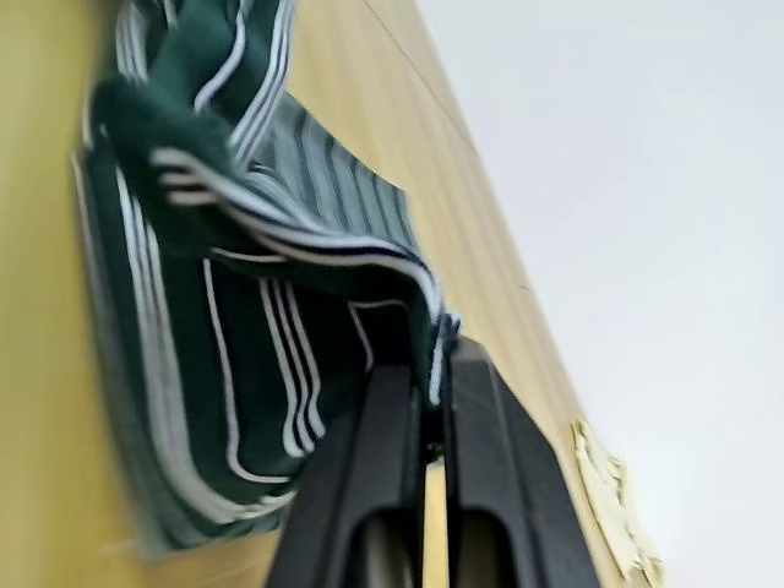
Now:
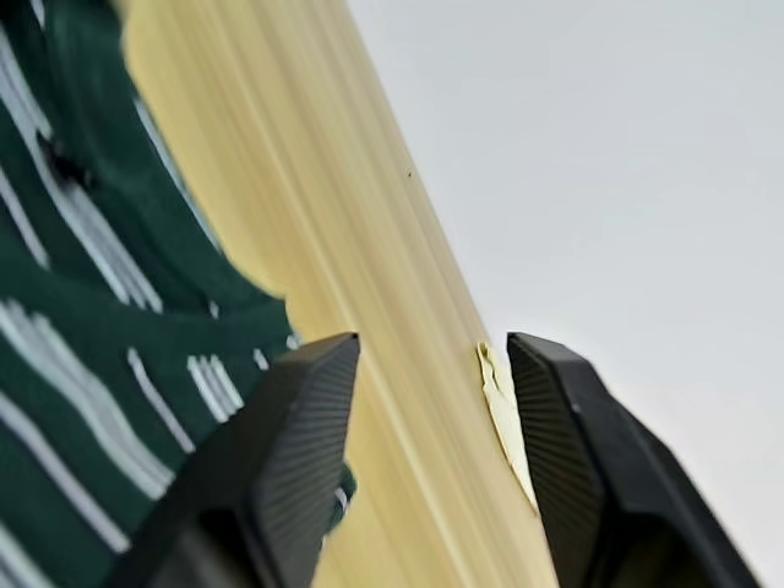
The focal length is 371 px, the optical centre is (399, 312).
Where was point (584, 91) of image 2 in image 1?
[665, 224]
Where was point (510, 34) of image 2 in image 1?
[605, 190]
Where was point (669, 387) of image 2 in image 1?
[761, 462]
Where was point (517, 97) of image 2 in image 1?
[611, 228]
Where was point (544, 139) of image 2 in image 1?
[634, 256]
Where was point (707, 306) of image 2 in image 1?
out of view
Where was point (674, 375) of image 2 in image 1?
[764, 450]
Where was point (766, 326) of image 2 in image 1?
out of view
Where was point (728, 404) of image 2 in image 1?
out of view
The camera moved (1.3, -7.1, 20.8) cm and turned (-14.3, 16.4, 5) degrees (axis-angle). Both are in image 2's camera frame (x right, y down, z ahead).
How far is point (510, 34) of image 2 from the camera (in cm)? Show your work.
In image 1: (605, 190)
Lens distortion: small
Corrected for the turn = (605, 190) rotated by (14.3, -16.4, -5) degrees = (483, 82)
Disparity in y = 82 - 34 = 48 px
Pixels from centre = 82 - 312 = -230 px
Depth = (focal length × move down - pixels from centre × move ahead) / disparity = (371 × (-7.1) - (-230) × 20.8) / 48 = (-2634.1 - (-4784)) / 48 = 2149.9 / 48 = 44.8 cm
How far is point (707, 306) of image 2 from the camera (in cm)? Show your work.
In image 1: out of view, so can't triangulate
Estimated depth ≈ 44.5 cm
